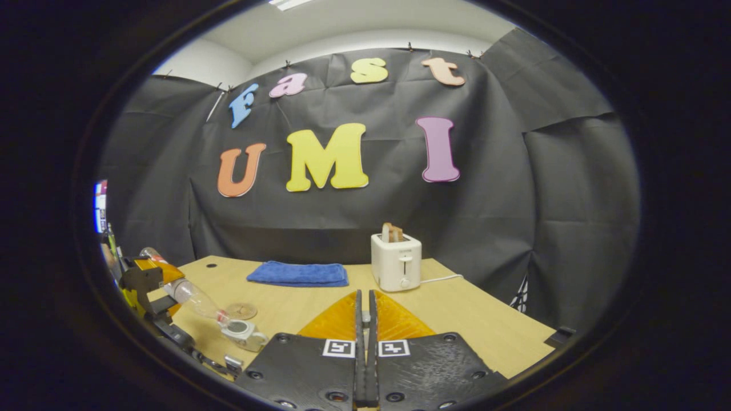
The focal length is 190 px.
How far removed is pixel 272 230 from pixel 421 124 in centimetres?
80.8

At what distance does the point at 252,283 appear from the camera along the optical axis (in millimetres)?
558

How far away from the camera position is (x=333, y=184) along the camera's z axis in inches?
28.60

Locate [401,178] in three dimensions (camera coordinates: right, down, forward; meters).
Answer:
(0.144, -0.187, 0.668)

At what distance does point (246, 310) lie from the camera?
0.369 metres

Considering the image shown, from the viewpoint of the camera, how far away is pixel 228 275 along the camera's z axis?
59.9 cm

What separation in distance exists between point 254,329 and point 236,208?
76.3 cm

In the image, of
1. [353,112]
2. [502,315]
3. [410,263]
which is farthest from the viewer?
[353,112]

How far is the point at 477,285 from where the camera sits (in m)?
0.621

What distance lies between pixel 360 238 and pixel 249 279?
471 mm

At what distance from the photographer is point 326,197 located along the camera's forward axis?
744mm

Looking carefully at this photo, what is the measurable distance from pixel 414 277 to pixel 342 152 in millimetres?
583

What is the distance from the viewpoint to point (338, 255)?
0.779m

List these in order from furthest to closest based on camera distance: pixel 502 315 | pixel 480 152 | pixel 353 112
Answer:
pixel 353 112, pixel 480 152, pixel 502 315

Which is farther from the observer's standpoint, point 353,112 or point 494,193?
point 353,112

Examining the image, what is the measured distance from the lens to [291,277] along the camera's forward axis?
1.982 ft

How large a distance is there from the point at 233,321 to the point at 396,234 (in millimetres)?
500

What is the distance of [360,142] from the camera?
68.5 centimetres

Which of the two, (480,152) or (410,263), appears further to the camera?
(480,152)

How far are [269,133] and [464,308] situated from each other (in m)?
1.081

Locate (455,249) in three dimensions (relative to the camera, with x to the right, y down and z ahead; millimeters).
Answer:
(364, 115, 669)

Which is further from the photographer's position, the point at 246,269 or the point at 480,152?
the point at 246,269

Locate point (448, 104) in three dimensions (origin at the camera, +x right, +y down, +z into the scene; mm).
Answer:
(352, -548, 569)
